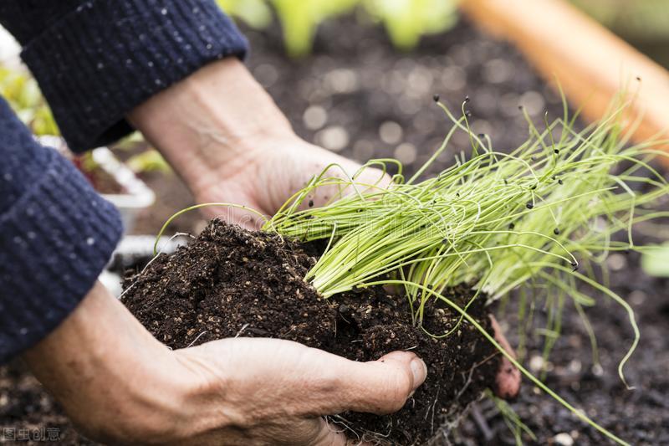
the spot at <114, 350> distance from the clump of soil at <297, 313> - 9.2 centimeters
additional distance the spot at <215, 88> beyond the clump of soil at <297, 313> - 13.3 centimeters
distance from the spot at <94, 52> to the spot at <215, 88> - 7.4 centimeters
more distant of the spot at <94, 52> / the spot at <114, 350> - the spot at <94, 52>
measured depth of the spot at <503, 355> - 54.0 centimeters
